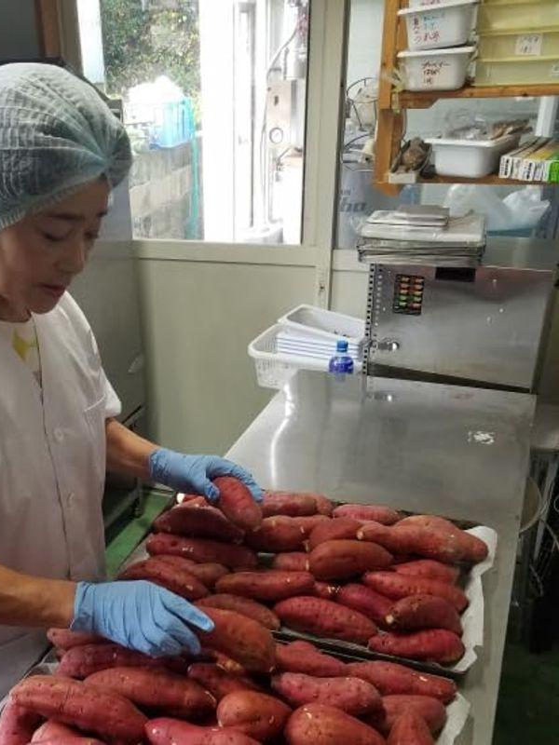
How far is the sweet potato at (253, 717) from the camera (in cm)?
79.0
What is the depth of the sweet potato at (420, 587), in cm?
99.5
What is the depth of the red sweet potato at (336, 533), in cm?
110.6
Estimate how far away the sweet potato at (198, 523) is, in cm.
115.0
